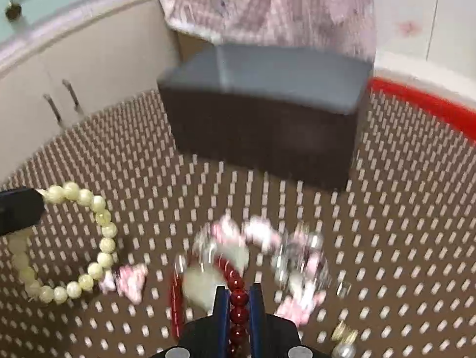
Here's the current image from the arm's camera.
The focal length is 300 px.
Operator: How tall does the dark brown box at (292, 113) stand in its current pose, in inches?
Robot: 2.7
